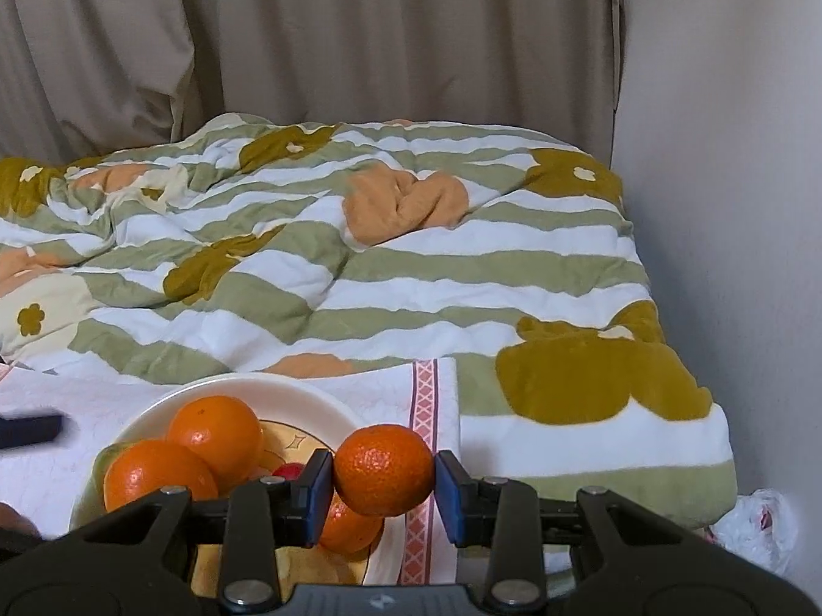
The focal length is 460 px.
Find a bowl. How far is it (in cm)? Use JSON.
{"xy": [301, 419], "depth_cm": 27.5}
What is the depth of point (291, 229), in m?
0.69
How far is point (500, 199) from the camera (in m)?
0.76
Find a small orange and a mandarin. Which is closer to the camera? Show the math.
Small orange: at (382, 466), depth ≈ 13.1 cm
Mandarin: at (219, 427), depth ≈ 23.5 cm
Compare the depths: 13.1 < 23.5
Closer to the camera: small orange
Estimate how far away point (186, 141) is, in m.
1.09
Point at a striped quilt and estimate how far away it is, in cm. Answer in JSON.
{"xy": [148, 240], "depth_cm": 77.2}
